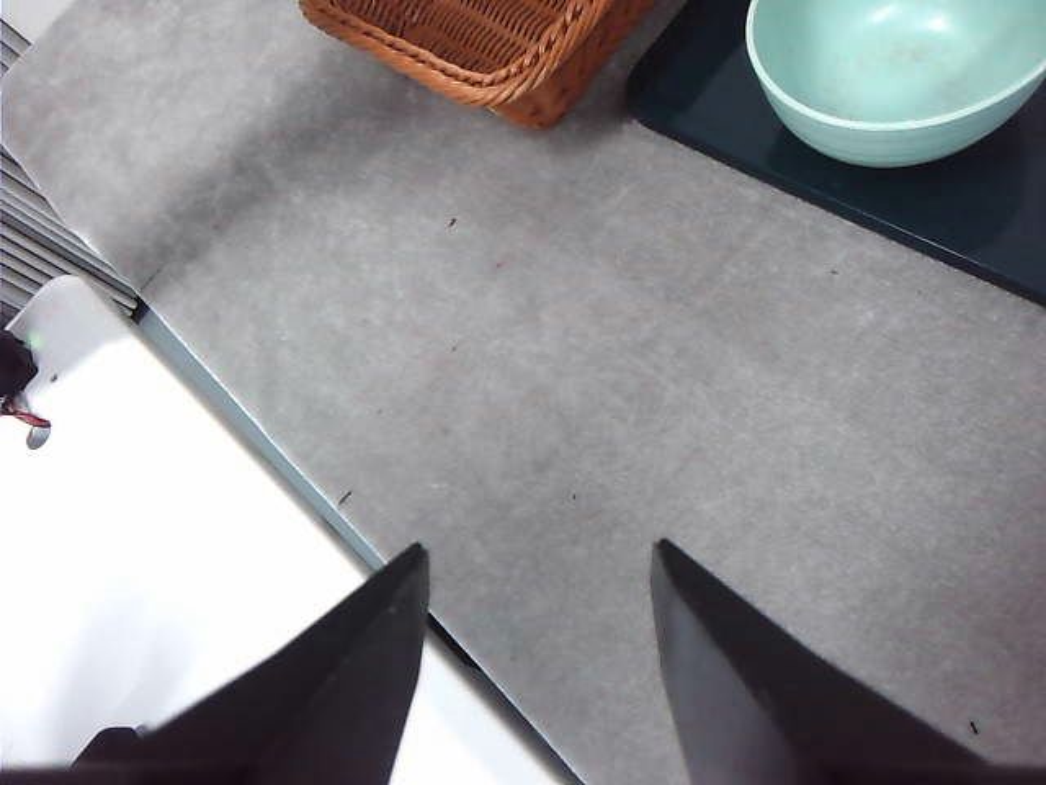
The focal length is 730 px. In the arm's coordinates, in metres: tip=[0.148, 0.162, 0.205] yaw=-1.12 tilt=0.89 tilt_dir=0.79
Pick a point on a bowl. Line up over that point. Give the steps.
Bowl: at (891, 74)
Going straight down, the gripper lands at: (721, 670)
Gap right in the image ≈ 0.105 m
Gap up in the image ≈ 0.251 m
Image right, in the arm's axes = (cos(yaw), sin(yaw)) = (cos(-1.12), sin(-1.12)) = (0.436, -0.900)
Image up, in the arm's axes = (-sin(yaw), cos(yaw)) = (0.900, 0.436)
Move = gap right * image right + gap up * image up = 0.105 * (0.436, -0.900) + 0.251 * (0.900, 0.436) = (0.272, 0.015) m
New position = tip + move = (0.148, 0.162) + (0.272, 0.015) = (0.420, 0.177) m
Distance to move = sqrt(0.272^2 + 0.015^2) = 0.272 m
Lined up to begin with (within 0.02 m)? 0.272 >= 0.02, so no
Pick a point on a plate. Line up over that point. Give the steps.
Plate: at (981, 188)
Going straight down, the gripper lands at: (721, 670)
Gap right in the image ≈ 0.127 m
Gap up in the image ≈ 0.185 m
Image right, in the arm's axes = (cos(yaw), sin(yaw)) = (cos(-1.12), sin(-1.12)) = (0.436, -0.900)
Image up, in the arm's axes = (-sin(yaw), cos(yaw)) = (0.900, 0.436)
Move = gap right * image right + gap up * image up = 0.127 * (0.436, -0.900) + 0.185 * (0.900, 0.436) = (0.222, -0.034) m
New position = tip + move = (0.148, 0.162) + (0.222, -0.034) = (0.370, 0.128) m
Distance to move = sqrt(0.222^2 + (-0.034)^2) = 0.225 m
Lined up to begin with (within 0.02 m)? 0.225 >= 0.02, so no
